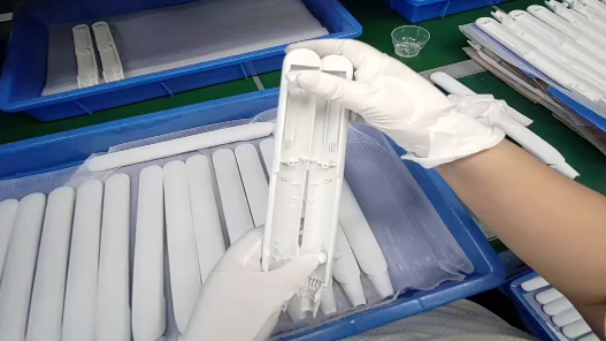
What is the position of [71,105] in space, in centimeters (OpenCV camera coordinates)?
(-33.9, -13.0, 54.6)

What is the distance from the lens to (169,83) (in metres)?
0.549

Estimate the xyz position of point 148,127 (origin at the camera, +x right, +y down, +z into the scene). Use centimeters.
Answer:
(-22.2, -8.4, 53.4)

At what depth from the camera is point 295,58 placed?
0.779ft

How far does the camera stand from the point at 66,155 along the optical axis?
53.1cm

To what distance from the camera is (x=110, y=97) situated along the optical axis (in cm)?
54.5

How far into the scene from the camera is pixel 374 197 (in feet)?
1.492

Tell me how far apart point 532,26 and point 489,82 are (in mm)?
135

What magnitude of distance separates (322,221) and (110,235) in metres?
0.286

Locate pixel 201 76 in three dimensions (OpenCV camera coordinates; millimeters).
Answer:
(-157, -194, 545)

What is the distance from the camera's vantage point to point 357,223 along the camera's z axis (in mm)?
428

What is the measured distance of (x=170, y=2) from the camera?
715mm

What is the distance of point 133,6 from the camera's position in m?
0.712

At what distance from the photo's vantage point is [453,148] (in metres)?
0.230
